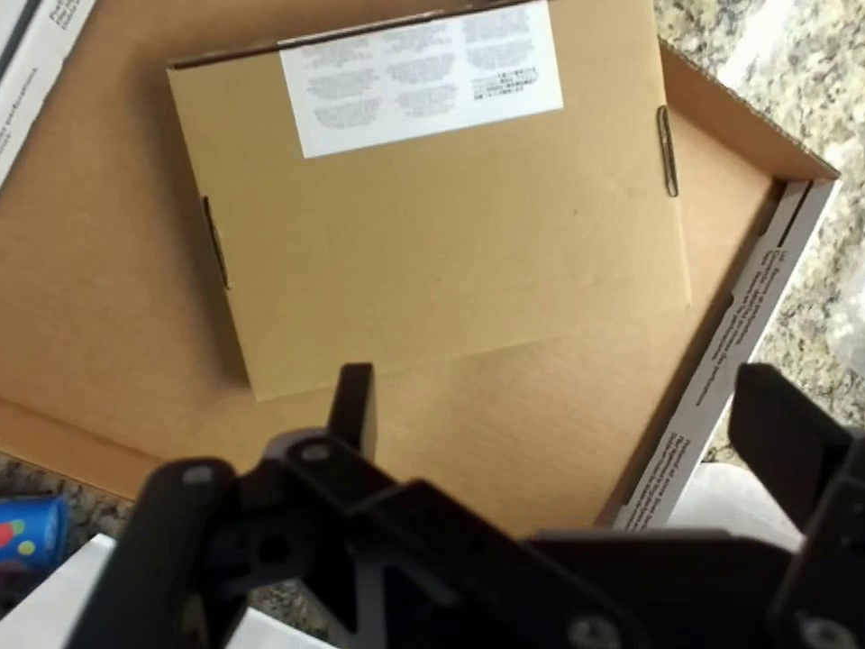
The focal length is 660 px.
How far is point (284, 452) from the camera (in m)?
0.116
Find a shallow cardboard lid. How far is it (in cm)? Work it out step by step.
Position in the image: (441, 246)
Opposite edges: (214, 232), (659, 146)
Size in the image = √((659 − 214)² + (232 − 146)²) = 453 px
Actual size ≈ 22.0 cm
Distance from the camera = focal length × actual size ÷ size in the image = 660 × 22.0 ÷ 453 = 32.1 cm
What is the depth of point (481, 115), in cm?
31.7
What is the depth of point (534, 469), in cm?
40.9
